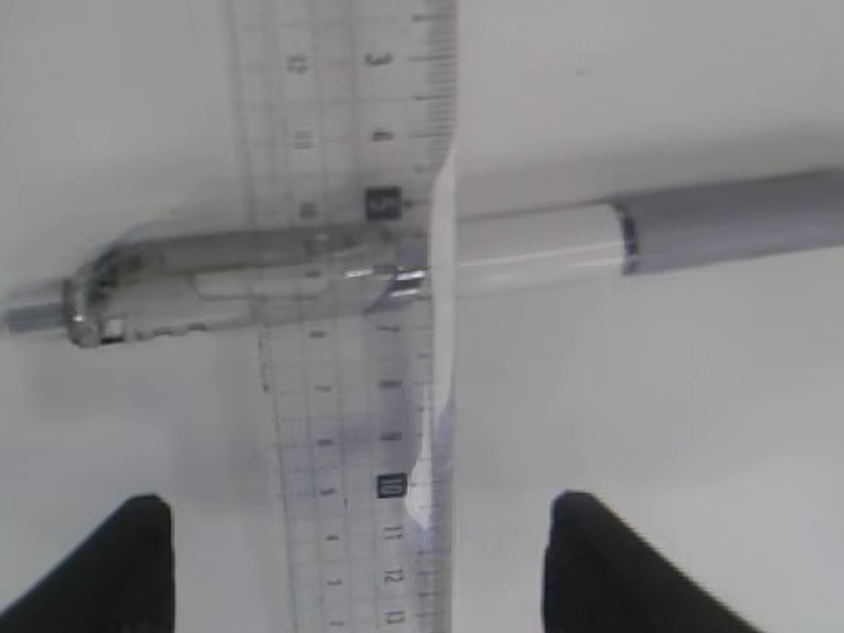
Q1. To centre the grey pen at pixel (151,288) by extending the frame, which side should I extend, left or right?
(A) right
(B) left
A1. B

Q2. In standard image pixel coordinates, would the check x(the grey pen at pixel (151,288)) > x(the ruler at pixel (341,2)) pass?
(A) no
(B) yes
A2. A

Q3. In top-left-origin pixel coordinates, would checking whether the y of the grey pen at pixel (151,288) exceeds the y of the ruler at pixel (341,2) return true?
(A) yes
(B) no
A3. A

